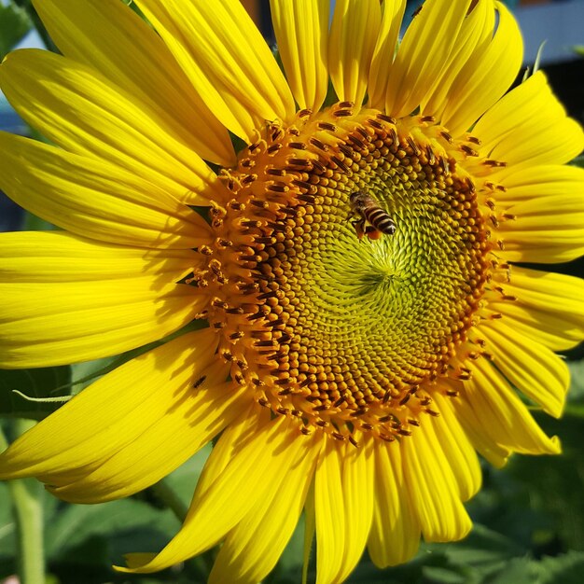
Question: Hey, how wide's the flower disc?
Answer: 6.9 centimeters

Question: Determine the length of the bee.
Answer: 1.1 centimeters

